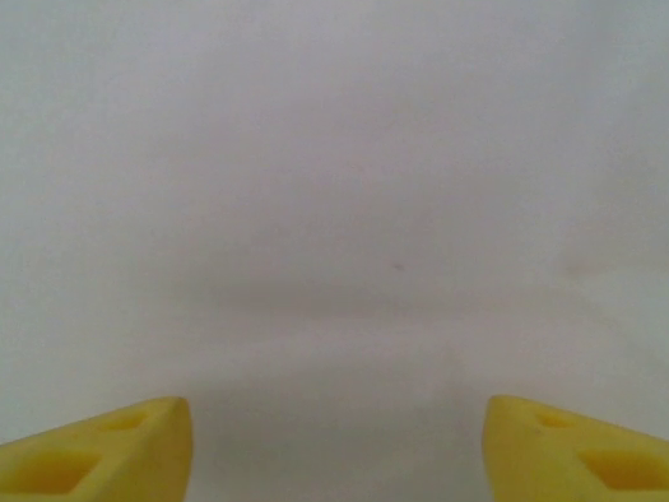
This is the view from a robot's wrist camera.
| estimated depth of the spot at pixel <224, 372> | 13 centimetres |
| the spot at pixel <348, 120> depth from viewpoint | 13 centimetres |
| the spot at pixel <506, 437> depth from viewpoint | 8 centimetres |
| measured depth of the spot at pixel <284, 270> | 13 centimetres |
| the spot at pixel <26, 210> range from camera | 14 centimetres |
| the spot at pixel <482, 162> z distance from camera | 12 centimetres |
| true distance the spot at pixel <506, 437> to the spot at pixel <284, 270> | 7 centimetres |
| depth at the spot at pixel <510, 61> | 12 centimetres |
